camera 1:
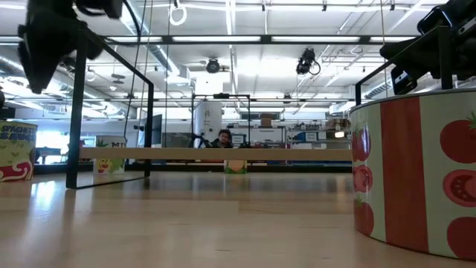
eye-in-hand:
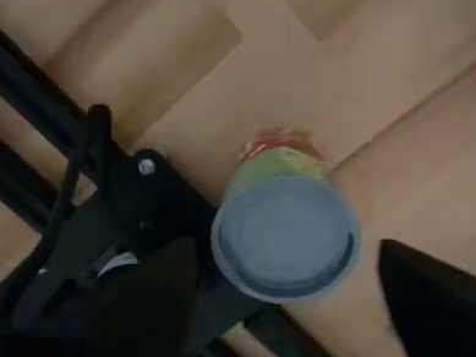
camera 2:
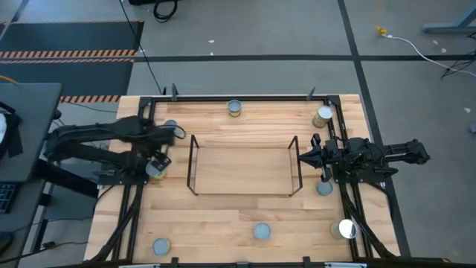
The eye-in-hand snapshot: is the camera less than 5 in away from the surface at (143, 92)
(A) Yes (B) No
(B) No
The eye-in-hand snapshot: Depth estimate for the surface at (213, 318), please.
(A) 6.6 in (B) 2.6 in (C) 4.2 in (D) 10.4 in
(D) 10.4 in
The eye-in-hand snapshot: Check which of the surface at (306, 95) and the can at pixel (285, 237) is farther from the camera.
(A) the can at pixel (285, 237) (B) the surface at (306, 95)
(B) the surface at (306, 95)
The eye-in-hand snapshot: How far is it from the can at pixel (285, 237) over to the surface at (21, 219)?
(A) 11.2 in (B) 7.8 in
(B) 7.8 in
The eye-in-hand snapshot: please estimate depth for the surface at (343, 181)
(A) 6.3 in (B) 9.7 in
(B) 9.7 in
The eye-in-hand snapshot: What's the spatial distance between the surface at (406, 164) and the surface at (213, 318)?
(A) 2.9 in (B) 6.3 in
(B) 6.3 in
